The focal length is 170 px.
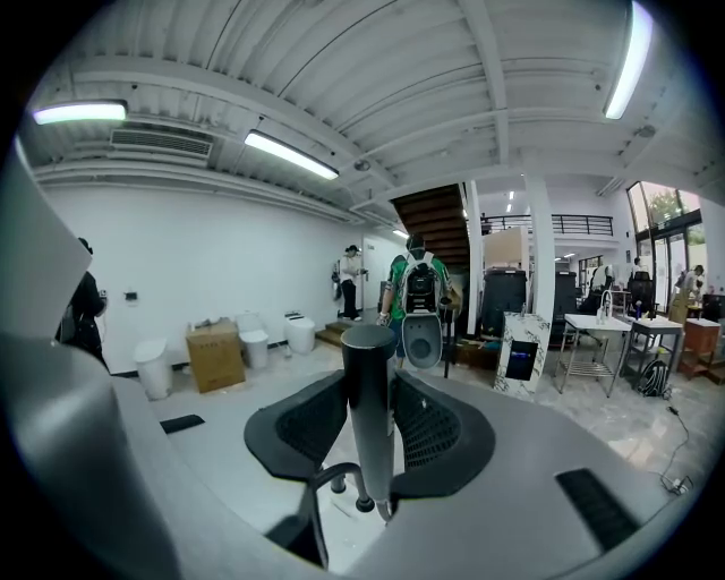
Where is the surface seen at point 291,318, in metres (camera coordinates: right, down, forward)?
(-1.396, 0.533, 2.876)

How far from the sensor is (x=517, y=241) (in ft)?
8.593

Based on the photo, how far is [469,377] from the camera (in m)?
1.782

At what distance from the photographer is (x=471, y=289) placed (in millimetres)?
2280

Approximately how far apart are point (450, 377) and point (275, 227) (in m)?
3.529

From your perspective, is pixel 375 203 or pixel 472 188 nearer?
pixel 472 188

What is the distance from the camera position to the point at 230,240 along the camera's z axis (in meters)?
2.136

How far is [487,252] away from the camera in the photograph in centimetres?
337.5

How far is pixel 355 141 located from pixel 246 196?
71.93 inches

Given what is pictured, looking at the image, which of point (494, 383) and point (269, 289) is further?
point (269, 289)

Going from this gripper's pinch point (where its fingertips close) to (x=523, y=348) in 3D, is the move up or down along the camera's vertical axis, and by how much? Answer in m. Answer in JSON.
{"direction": "down", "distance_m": 0.546}

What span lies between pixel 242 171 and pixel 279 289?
2.059 metres

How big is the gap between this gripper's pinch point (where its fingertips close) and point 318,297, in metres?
3.627

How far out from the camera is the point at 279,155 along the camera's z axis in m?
1.438

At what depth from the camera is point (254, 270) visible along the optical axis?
2.474 m

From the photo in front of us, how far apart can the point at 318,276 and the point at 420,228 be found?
95.96 inches

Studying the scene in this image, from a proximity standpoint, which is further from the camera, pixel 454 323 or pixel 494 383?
pixel 454 323

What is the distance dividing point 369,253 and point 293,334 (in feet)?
10.304

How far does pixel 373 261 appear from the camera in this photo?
5059 millimetres

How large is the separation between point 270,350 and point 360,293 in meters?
2.657

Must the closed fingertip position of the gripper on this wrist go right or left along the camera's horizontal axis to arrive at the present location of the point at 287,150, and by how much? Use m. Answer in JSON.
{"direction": "left", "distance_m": 0.845}

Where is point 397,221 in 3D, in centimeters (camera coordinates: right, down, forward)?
(73.0, -183.6, 445.2)

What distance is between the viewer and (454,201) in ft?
8.918

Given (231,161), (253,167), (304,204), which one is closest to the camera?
(231,161)

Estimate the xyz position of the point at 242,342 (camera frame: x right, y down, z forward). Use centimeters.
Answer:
(-171.5, 72.5, 195.3)

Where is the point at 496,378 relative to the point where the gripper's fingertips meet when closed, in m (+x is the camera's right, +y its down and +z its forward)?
(1.368, 0.916, 1.370)

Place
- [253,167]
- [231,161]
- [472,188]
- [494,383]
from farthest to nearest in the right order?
[472,188] > [253,167] > [231,161] > [494,383]
